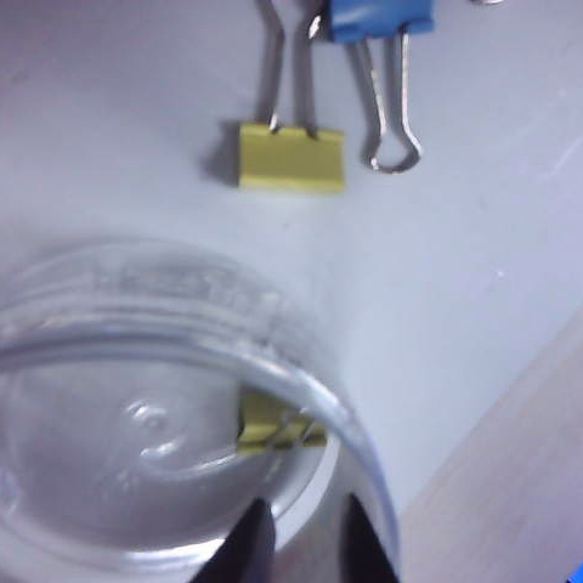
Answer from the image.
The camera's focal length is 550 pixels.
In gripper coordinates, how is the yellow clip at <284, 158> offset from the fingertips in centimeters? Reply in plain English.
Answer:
1.1 cm left, 4.3 cm up and 6.8 cm forward in the hand's frame.
